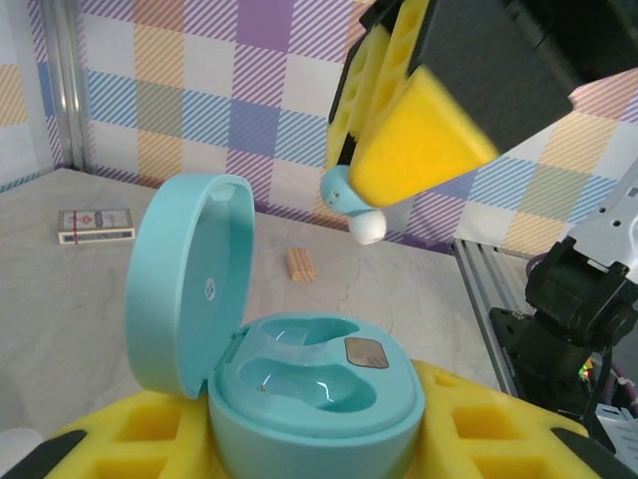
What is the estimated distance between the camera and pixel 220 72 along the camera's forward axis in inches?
25.95

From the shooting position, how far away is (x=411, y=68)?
0.102m

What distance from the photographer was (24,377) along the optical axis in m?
0.323

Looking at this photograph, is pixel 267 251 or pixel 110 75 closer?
pixel 267 251

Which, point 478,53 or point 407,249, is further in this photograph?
point 407,249

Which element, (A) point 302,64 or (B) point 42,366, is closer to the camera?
(B) point 42,366

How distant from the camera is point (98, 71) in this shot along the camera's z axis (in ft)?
2.255

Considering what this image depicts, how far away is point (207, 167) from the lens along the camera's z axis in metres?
0.740

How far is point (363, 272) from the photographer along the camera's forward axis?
561 millimetres

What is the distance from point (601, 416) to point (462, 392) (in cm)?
45.1

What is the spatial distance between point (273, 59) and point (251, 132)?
12.7 cm

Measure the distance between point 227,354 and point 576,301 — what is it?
0.381 m

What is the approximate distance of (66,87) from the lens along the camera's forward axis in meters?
0.681

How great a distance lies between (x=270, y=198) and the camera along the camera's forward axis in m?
0.748

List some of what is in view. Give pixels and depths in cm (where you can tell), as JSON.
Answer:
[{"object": "lid", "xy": [186, 281]}, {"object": "pale blue charging case", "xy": [316, 391], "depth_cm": 7.2}]

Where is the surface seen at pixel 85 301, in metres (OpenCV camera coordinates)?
(-0.243, 0.065, 0.413)

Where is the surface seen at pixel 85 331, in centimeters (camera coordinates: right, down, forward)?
(-22.2, 8.8, 37.7)

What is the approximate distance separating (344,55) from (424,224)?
1.058 ft
